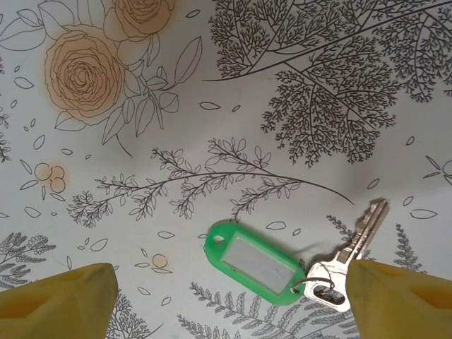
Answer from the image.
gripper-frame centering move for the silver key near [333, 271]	46 millimeters right, 20 millimeters down
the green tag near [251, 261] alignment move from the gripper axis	10 millimeters right, 20 millimeters down
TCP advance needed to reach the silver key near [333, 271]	21 millimeters
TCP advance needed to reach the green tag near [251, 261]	27 millimeters
